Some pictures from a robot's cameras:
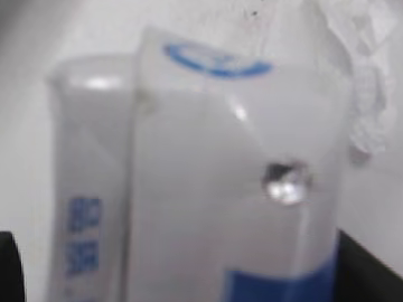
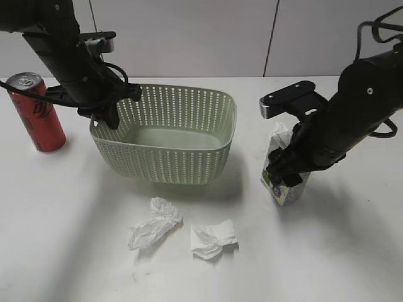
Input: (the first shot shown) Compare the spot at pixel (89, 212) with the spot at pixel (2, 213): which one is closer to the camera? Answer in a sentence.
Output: Of the spot at pixel (2, 213) and the spot at pixel (89, 212), the one nearer the lens is the spot at pixel (89, 212).
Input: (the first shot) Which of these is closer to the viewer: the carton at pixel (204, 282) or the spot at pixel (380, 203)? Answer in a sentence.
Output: Of the carton at pixel (204, 282) and the spot at pixel (380, 203), the camera is closer to the carton at pixel (204, 282).
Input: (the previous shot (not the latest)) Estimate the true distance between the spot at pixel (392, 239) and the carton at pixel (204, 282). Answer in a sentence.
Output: The vector from the spot at pixel (392, 239) to the carton at pixel (204, 282) has a length of 0.122 m.
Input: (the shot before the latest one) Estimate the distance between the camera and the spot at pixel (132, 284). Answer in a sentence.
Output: Looking through the camera, the spot at pixel (132, 284) is about 0.062 m away.
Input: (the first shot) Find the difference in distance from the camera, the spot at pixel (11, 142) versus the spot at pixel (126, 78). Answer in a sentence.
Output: The front-to-back separation from the spot at pixel (126, 78) back to the spot at pixel (11, 142) is 0.096 m.
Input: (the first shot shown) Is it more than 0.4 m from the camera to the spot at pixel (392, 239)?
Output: no
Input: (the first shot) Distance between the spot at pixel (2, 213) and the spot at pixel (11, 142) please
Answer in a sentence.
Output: The real-world distance between the spot at pixel (2, 213) and the spot at pixel (11, 142) is approximately 0.021 m.
